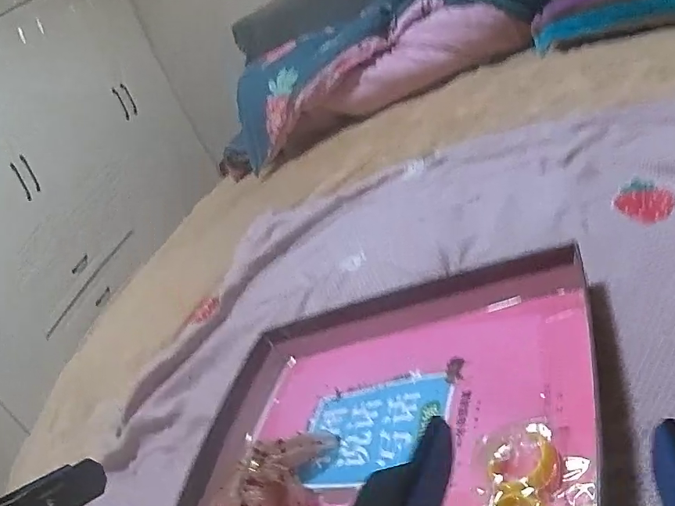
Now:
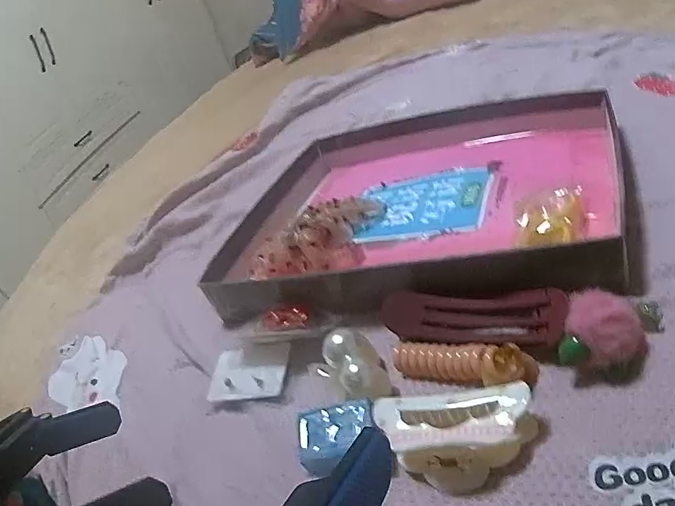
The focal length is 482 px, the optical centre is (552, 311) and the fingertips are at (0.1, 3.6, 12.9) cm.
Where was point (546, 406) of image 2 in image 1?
out of view
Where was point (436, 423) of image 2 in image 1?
out of view
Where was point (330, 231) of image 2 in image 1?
[281, 486]
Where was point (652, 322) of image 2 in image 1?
out of view
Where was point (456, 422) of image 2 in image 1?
out of view
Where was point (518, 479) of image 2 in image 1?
out of view
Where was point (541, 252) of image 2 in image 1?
out of view
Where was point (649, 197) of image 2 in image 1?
[642, 416]
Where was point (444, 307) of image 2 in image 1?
out of view
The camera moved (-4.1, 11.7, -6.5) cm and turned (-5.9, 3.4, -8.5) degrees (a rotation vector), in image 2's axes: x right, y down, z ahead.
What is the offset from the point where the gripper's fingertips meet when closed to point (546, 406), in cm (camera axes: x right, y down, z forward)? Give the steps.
Same point in image 1: out of view, so can't triangulate
Depth ≈ 22.9 cm
Right of the camera = (x − centre x) × depth ÷ focal length = (546 − 552) × 22.9 ÷ 482 = -0.3 cm
Down from the camera = (y − centre y) × depth ÷ focal length = (406 − 311) × 22.9 ÷ 482 = 4.5 cm
Offset = (right, down, depth) − fingertips = (-0.3, 4.5, 22.9) − (0.1, 3.6, 12.9) = (-0.4, 0.9, 10.0) cm
If I closed now, would that point be between the fingertips? no
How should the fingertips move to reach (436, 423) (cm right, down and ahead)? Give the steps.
Same point in image 1: out of view, so can't triangulate
Depth ≈ 20.8 cm
Right of the camera ≈ -5.2 cm
Down from the camera ≈ 5.0 cm
Offset = (right, down, depth) − fingertips = (-5.2, 5.0, 20.8) − (0.1, 3.6, 12.9) = (-5.3, 1.4, 7.9) cm
If I closed now, would that point be between the fingertips? no
